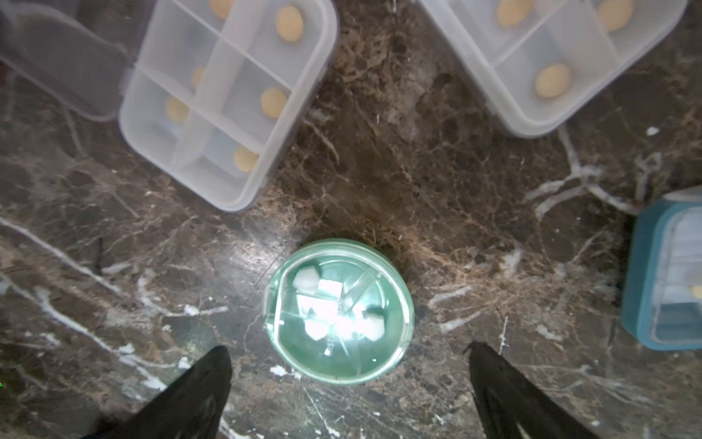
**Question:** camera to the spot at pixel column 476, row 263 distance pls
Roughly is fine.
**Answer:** 13 cm

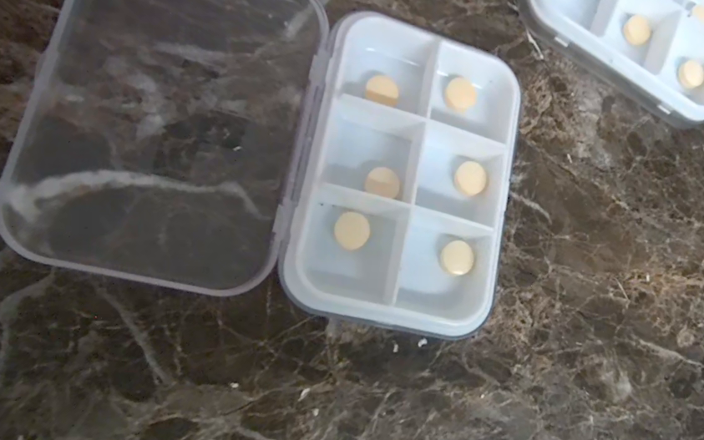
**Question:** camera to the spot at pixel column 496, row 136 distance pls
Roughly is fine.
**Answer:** 20 cm

